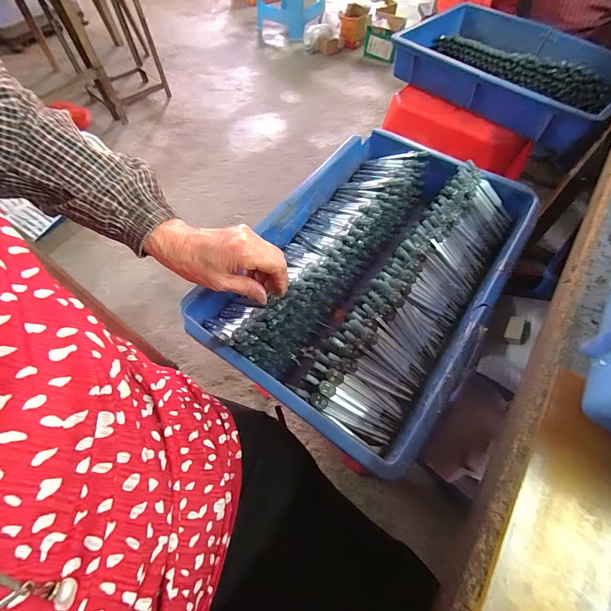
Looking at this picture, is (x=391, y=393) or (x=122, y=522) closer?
(x=122, y=522)

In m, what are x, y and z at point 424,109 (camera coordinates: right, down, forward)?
(0.252, -0.414, 0.687)

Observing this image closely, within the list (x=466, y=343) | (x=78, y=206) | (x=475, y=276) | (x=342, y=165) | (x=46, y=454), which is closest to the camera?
(x=46, y=454)

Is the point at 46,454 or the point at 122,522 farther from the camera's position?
the point at 122,522

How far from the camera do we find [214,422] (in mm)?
348

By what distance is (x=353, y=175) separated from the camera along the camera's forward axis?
0.544m

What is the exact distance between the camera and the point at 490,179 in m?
0.463

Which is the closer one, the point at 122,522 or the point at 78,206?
the point at 122,522

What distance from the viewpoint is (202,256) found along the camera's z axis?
0.305 metres

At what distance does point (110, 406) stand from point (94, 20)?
103.49 inches

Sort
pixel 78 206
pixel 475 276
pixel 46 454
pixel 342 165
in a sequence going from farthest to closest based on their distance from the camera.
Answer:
pixel 342 165 → pixel 475 276 → pixel 78 206 → pixel 46 454

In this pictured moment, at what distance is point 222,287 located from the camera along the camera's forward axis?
1.077 feet

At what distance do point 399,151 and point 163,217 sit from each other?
14.89 inches

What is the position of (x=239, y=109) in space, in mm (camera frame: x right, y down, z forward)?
(-318, -945, 1565)

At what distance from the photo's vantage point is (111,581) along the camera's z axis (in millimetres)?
181

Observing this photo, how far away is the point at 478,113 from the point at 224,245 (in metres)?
0.630

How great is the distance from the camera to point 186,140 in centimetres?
146.2

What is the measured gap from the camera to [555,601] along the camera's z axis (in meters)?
0.163

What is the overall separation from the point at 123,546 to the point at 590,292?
1.214ft

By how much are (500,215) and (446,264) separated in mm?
138

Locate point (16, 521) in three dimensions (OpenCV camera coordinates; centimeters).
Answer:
(-13.1, 9.8, 14.7)

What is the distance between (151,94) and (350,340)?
6.041 feet

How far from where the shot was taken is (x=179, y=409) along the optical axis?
1.021ft
